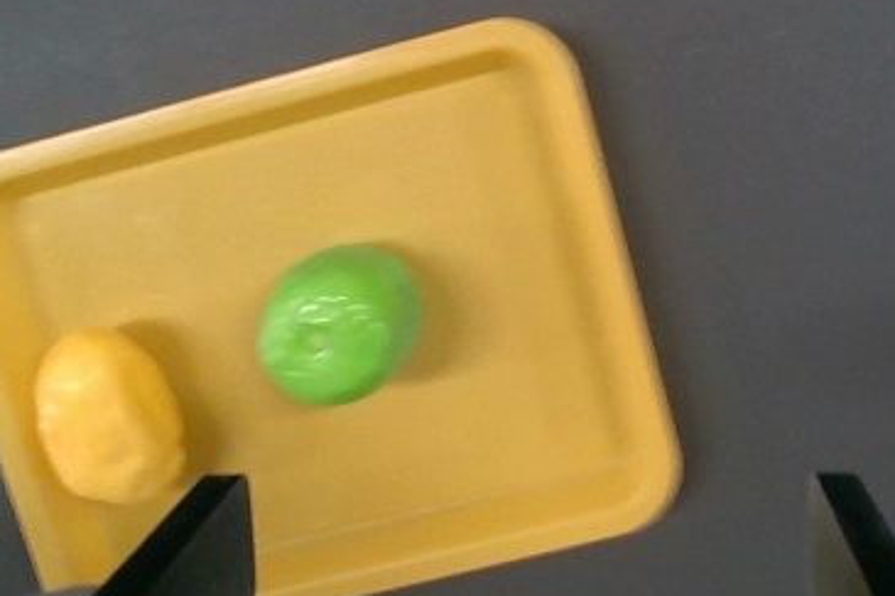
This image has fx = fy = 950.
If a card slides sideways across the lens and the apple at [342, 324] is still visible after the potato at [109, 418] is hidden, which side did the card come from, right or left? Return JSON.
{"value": "left"}
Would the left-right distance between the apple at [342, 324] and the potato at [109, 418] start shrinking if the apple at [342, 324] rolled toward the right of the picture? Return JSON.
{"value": "no"}
